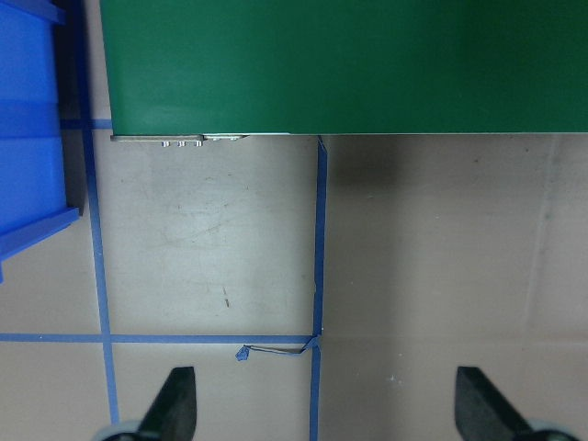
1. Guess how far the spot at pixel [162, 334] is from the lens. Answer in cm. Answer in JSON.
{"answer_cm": 48.5}
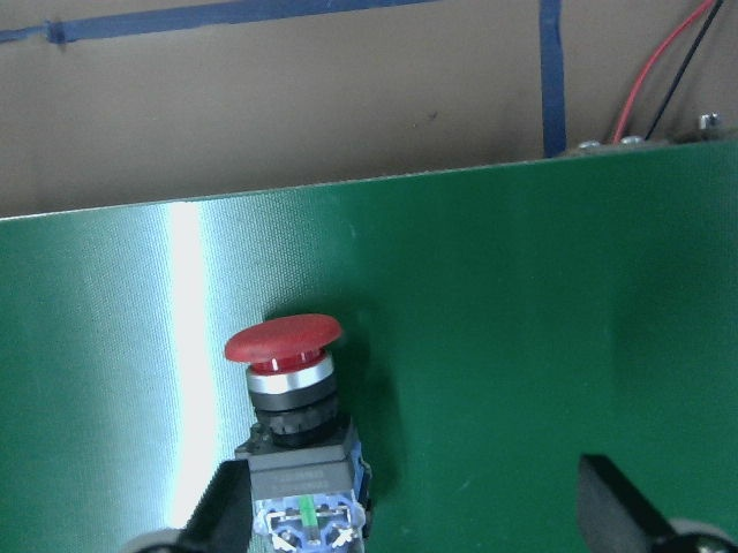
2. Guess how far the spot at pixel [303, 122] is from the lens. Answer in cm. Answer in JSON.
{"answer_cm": 25.8}
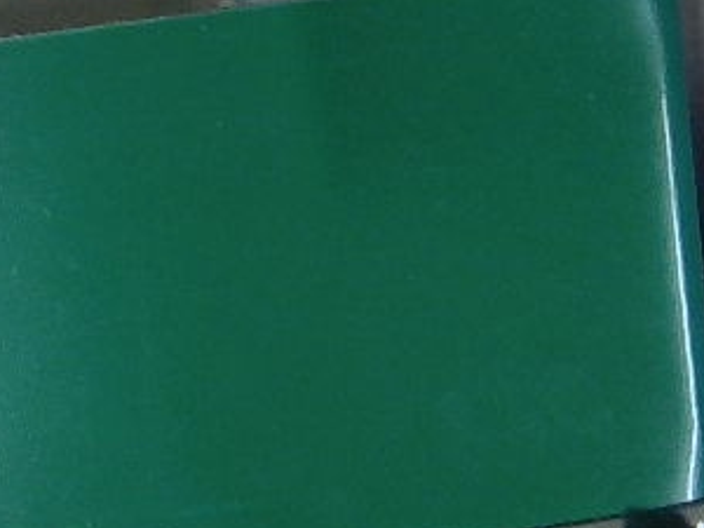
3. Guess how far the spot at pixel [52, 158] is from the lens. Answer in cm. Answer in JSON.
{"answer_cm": 27.5}
